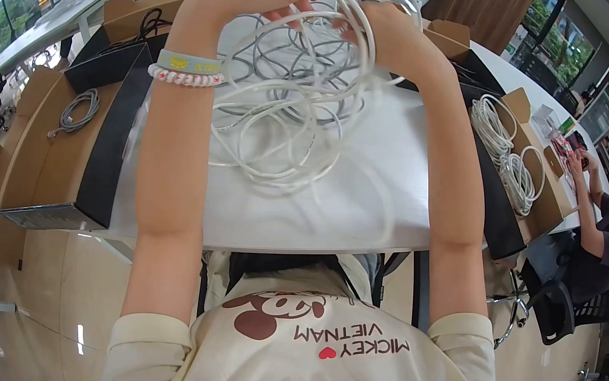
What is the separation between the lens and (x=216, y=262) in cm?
43.5

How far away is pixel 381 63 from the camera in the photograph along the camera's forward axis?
7.78 inches

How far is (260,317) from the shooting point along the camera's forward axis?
0.701ft

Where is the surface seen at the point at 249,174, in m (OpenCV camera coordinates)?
(-0.070, -0.020, 0.304)

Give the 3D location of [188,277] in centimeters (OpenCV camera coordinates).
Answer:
(-11.3, 8.5, 20.9)

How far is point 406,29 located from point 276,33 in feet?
1.503

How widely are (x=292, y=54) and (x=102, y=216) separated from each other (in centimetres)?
45.6

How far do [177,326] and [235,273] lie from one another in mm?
198

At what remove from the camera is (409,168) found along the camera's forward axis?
35.8 centimetres

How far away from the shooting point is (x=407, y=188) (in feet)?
1.116

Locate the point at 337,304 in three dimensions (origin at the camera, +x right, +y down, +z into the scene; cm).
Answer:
(3.9, 12.9, 25.6)

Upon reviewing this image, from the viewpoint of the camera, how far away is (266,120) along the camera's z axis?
35.9 centimetres

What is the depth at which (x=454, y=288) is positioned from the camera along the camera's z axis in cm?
21.7

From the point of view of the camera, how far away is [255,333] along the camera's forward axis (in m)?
0.193

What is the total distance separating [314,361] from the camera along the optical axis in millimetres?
187
